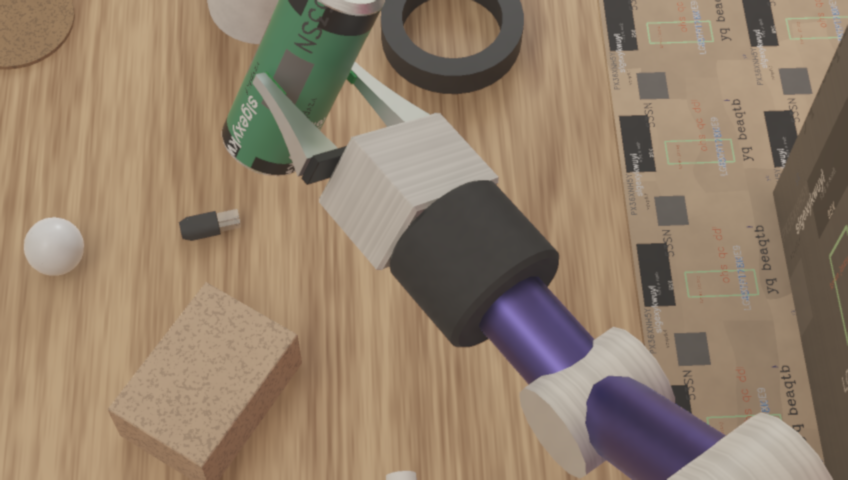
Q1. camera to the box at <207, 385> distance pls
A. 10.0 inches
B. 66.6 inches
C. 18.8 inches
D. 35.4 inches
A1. D

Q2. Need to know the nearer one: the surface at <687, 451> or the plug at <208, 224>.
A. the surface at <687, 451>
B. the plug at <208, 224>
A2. A

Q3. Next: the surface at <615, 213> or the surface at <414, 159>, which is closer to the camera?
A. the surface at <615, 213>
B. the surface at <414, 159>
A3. B

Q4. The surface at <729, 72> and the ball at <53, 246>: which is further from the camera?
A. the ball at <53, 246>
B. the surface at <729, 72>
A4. B

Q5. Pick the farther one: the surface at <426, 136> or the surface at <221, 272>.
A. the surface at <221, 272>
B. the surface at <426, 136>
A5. A

